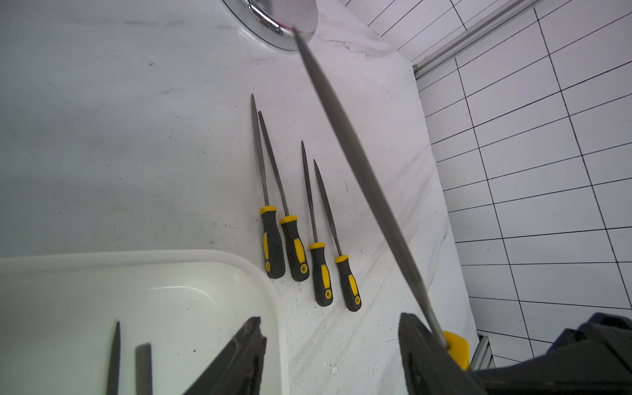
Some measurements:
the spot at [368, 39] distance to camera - 488 mm.
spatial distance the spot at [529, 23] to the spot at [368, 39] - 363 mm.
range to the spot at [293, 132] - 274 mm.
